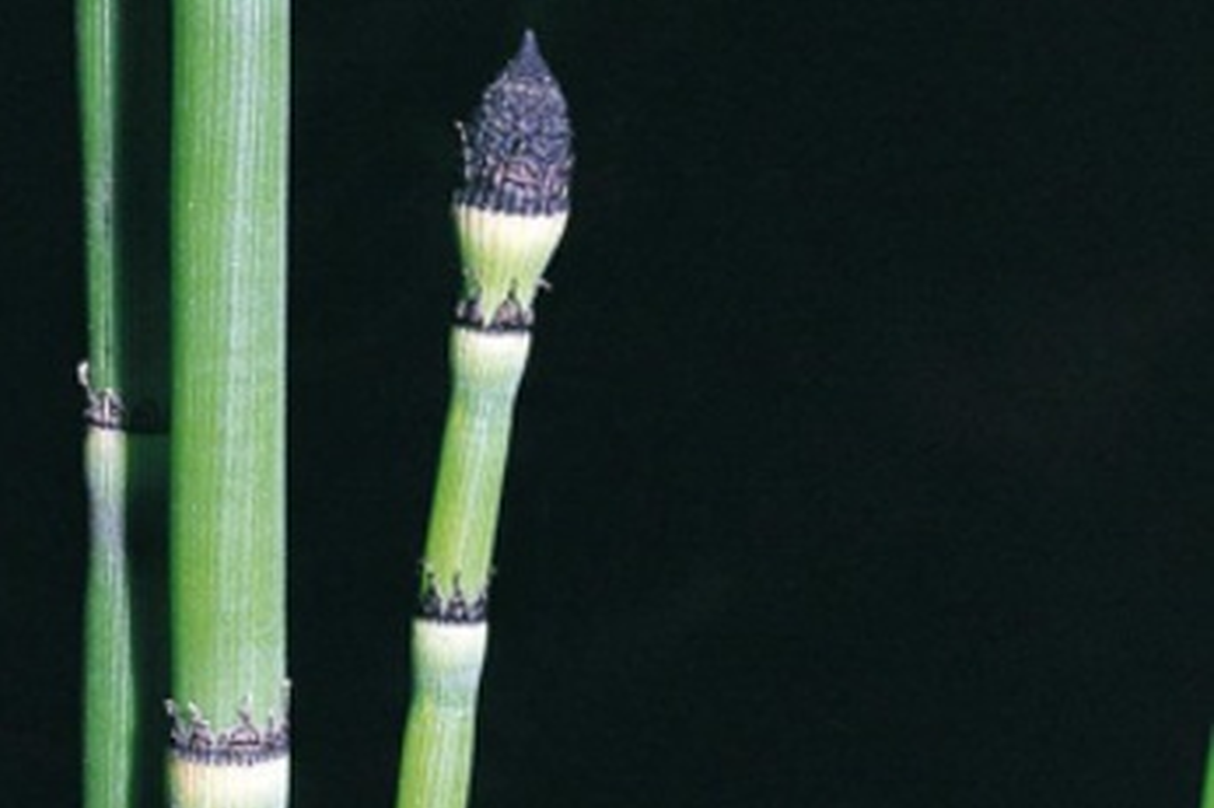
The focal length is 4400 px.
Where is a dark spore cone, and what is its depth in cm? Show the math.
Location: (519, 141)
Endpoints: (512, 215), (533, 36)
Apparent span = sqrt((533 - 512)^2 + (215 - 36)^2) = 180 px
Real span: about 1.4 cm
Distance from the camera = focal length * real span / apparent span = 4400 * 1.4 / 180 = 34.2 cm
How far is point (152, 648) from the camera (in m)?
0.364
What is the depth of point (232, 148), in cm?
32.0
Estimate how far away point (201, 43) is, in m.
0.318
